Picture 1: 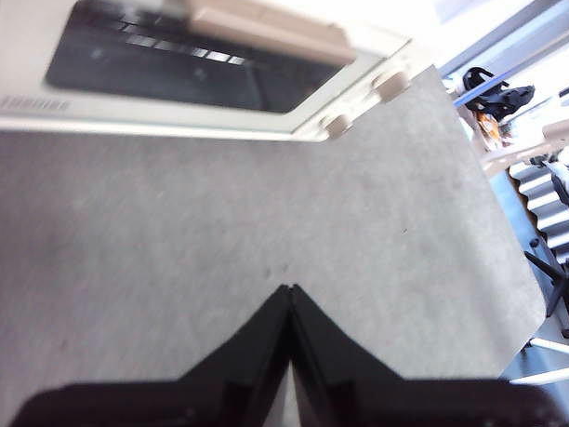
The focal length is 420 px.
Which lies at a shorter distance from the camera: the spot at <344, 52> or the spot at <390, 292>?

the spot at <344, 52>

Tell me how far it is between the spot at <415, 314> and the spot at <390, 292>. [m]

roughly 0.049 m

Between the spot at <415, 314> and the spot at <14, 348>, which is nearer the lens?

the spot at <14, 348>

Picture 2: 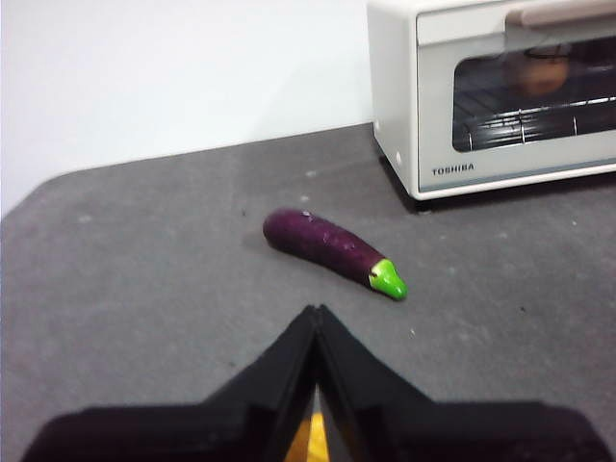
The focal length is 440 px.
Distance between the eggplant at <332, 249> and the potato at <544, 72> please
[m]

roughly 0.244 m

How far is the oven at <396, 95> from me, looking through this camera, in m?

roughly 0.448 m

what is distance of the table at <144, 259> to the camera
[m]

roughly 0.460 m

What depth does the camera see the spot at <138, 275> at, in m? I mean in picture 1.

roughly 0.343 m

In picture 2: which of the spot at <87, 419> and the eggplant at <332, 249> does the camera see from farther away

the eggplant at <332, 249>

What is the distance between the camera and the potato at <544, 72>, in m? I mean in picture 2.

roughly 0.388 m

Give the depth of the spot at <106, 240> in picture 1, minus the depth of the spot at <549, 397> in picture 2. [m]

0.078 m

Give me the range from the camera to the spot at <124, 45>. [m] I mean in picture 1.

roughly 0.257 m

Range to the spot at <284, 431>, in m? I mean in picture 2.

roughly 0.079 m

